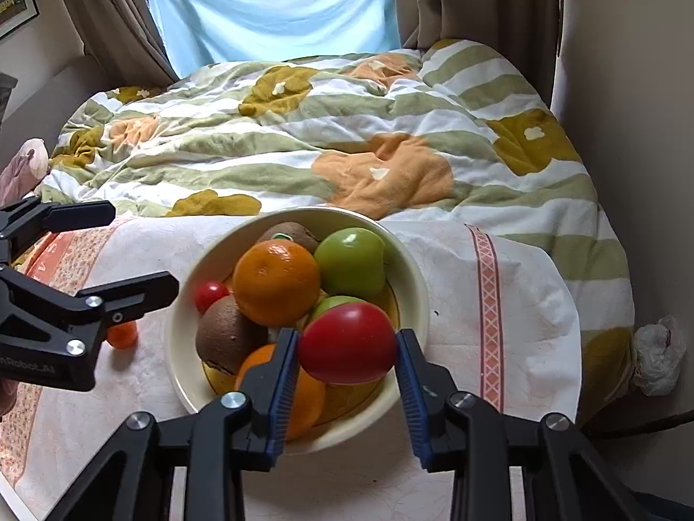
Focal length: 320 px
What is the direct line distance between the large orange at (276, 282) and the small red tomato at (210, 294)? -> Approx. 3.3 in.
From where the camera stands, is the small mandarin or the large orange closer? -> The large orange.
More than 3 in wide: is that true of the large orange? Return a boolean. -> False
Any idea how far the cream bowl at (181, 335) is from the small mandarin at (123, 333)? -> Approx. 2.9 in.
